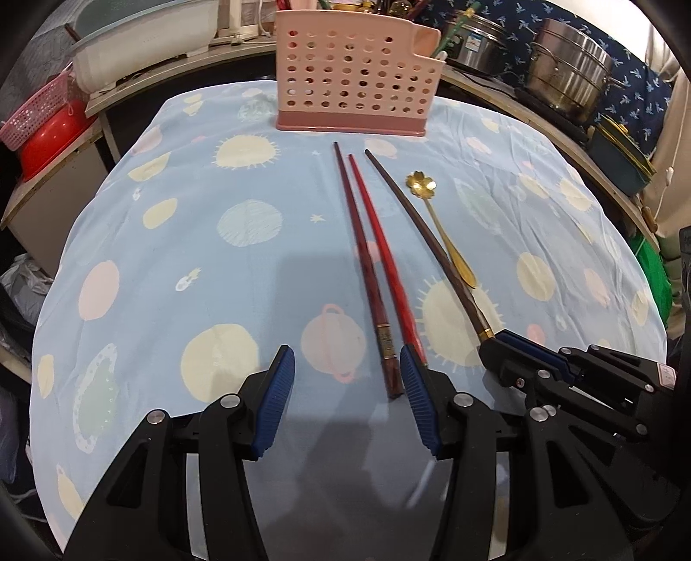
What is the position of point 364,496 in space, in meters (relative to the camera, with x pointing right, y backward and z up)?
(0.009, -0.095, -0.103)

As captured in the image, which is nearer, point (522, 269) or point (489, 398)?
point (489, 398)

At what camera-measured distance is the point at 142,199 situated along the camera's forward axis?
179 millimetres

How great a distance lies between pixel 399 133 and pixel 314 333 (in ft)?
0.86

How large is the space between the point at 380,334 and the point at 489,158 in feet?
0.95

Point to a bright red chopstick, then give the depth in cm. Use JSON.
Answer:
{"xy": [385, 259], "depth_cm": 17.2}

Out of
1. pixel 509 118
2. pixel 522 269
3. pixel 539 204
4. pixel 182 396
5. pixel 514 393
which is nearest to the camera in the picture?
pixel 182 396

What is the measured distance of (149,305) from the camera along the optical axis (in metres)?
0.13

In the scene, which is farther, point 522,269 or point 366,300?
point 522,269

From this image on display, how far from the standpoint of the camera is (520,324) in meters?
0.16

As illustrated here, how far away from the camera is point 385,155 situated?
249 millimetres

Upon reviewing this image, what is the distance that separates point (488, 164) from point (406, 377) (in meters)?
0.29

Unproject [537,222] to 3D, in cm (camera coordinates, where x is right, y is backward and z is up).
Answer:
(20.5, -22.6, 6.2)

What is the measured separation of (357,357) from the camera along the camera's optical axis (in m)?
0.14

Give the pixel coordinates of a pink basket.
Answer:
(34, 113)

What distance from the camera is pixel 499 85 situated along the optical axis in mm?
711

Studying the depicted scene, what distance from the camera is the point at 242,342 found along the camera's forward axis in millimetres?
133

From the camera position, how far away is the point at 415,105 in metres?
0.26

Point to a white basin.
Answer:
(143, 48)

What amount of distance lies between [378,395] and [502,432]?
0.07 meters

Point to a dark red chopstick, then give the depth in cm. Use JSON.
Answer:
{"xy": [363, 259], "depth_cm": 17.2}
